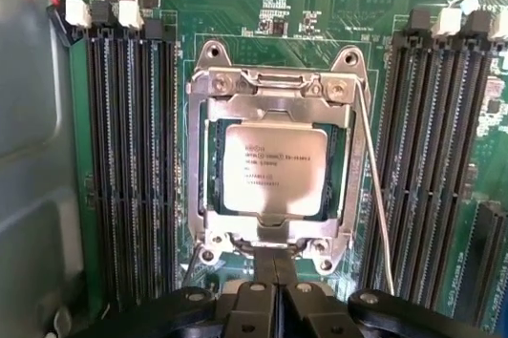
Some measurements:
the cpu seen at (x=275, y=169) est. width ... 0.044 m
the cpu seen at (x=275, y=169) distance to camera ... 0.160 m
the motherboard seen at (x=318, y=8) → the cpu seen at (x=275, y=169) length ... 0.068 m
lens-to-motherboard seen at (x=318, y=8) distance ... 0.150 m
